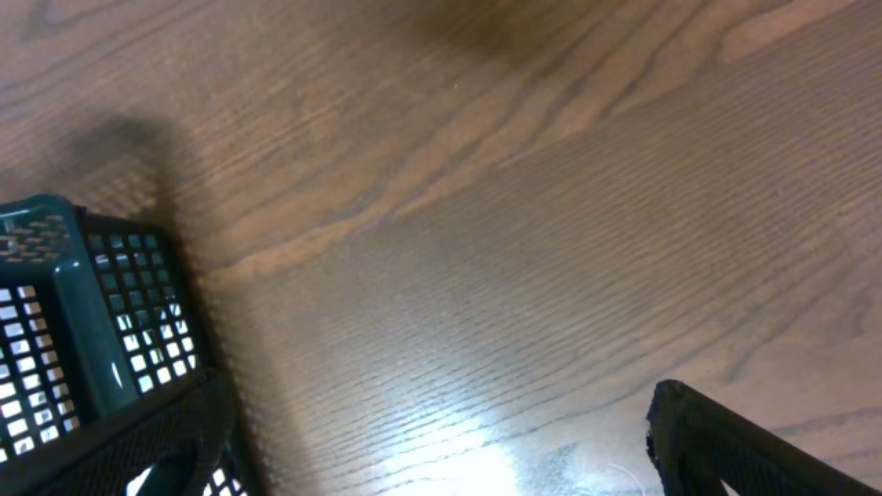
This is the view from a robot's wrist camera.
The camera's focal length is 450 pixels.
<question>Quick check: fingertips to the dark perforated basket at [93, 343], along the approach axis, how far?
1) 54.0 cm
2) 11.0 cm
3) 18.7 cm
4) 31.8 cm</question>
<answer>3</answer>
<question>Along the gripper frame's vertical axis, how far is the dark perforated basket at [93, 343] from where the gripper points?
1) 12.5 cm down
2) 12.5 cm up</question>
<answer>1</answer>
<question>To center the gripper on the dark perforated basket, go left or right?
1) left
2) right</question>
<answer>1</answer>
